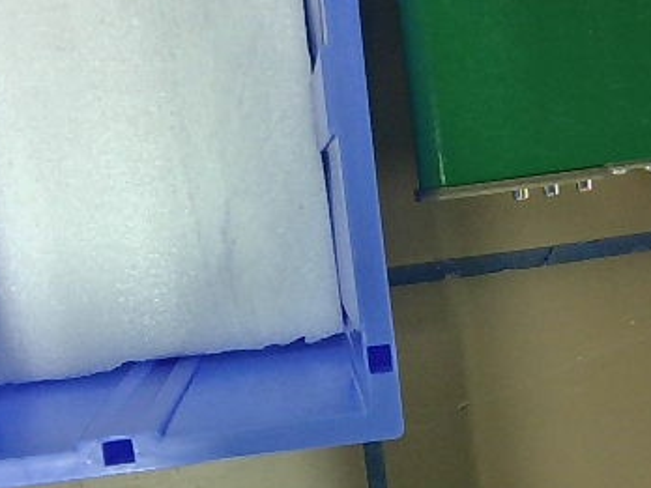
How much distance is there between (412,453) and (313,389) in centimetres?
13.0

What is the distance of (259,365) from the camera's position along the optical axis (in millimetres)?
391

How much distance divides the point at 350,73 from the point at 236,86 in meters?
0.11

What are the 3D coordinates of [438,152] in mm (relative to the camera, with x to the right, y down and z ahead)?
(48, -39, 367)

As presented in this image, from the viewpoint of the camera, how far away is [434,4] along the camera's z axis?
36.4 centimetres

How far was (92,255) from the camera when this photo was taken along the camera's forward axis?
401 mm

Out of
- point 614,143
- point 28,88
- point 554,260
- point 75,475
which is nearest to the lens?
point 75,475

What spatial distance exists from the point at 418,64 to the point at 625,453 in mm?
241

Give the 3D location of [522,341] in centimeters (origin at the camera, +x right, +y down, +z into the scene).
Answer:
(10.3, 5.1, 44.8)

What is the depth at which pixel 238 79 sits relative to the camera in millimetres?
399

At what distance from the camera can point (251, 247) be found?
1.327 ft

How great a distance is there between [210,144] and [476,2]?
0.13m

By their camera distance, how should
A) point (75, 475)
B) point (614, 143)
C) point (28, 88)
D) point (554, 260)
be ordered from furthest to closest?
1. point (554, 260)
2. point (28, 88)
3. point (614, 143)
4. point (75, 475)

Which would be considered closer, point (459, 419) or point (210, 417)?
point (210, 417)

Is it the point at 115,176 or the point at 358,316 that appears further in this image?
the point at 115,176

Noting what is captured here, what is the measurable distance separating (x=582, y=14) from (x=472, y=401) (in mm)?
200

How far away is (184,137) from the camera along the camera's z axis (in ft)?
1.31

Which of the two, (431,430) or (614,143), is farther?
(431,430)

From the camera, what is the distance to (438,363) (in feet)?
1.47

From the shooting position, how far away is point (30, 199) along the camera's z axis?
0.40 m

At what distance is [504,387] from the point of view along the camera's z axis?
450mm

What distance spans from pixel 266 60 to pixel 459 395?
0.20 m

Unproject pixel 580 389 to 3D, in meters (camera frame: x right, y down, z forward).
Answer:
(0.136, 0.077, 0.451)
